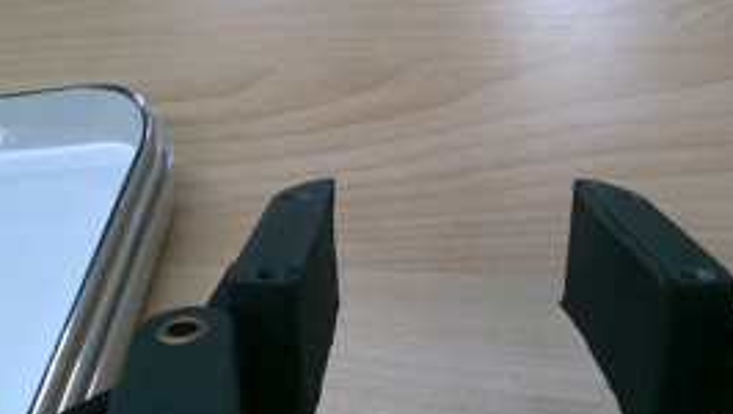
Q: What is the distance between the camera and point (x=646, y=327)?
A) 5 centimeters
B) 7 centimeters
C) 15 centimeters
D) 11 centimeters
A: B
Q: What is the distance between the camera and point (x=28, y=299)?
A) 9 centimeters
B) 18 centimeters
A: B
Q: What is the distance between the camera and point (x=670, y=78)?
A) 40 centimeters
B) 4 centimeters
C) 8 centimeters
D) 18 centimeters
A: D
Q: What is the distance between the camera and point (x=293, y=318)?
A) 14 centimeters
B) 7 centimeters
A: B
Q: What is the distance between the camera and point (x=618, y=73)?
A) 19 centimeters
B) 12 centimeters
A: A
Q: What is the distance between the camera and point (x=637, y=412)?
A) 1 centimeter
B) 3 centimeters
C) 8 centimeters
D) 2 centimeters
A: C
Q: What depth does the camera see point (x=400, y=161) at?
A) 8 centimeters
B) 19 centimeters
C) 12 centimeters
A: B
